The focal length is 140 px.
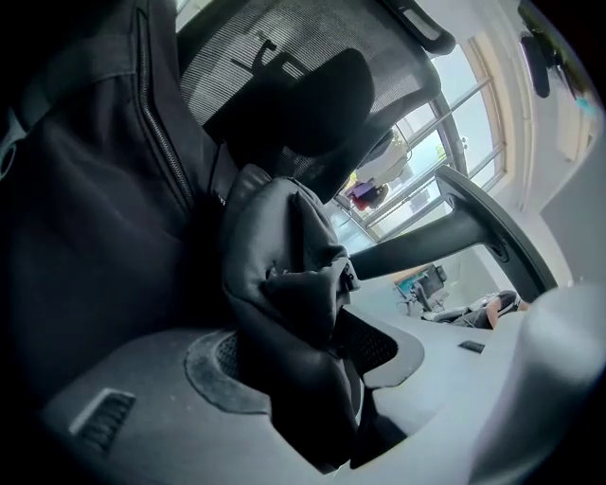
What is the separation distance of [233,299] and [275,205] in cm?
7.4

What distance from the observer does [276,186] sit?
11.6 cm

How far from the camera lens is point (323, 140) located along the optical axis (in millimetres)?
255

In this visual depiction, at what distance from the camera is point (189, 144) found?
95 mm

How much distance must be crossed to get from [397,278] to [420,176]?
6.788 feet

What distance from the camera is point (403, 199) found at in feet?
8.471

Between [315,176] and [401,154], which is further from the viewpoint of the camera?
[401,154]

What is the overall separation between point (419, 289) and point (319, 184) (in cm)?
250.0

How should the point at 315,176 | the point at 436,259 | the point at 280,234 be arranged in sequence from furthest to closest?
the point at 315,176
the point at 436,259
the point at 280,234

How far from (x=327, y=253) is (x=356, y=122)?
29.4 centimetres

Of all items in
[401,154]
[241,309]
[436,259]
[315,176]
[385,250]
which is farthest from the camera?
[401,154]

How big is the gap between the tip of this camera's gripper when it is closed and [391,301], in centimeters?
275.1

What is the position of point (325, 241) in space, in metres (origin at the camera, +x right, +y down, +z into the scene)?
(0.017, 0.001, 0.115)

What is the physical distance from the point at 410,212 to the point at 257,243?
372.6 cm

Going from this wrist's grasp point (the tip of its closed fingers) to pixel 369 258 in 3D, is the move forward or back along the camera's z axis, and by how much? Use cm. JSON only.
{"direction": "forward", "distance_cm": 13.7}

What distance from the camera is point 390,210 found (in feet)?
9.106

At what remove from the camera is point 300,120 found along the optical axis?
8.84 inches

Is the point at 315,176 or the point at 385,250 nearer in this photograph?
the point at 385,250

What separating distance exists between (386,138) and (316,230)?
2.127m

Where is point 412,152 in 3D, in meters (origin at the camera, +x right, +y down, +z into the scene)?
(1.914, -1.526, 1.946)

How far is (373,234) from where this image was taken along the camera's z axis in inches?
127.81

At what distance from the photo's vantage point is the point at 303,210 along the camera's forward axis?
11.9 centimetres

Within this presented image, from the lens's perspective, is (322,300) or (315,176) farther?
(315,176)

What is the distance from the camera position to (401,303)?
2125 mm

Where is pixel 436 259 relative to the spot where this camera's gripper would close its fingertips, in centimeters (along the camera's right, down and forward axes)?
(19.5, -2.3, 6.1)

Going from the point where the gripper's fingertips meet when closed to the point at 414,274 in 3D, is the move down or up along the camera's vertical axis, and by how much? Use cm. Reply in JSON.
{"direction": "down", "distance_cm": 62.3}

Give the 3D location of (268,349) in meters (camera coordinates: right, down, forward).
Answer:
(-0.021, 0.066, 0.073)
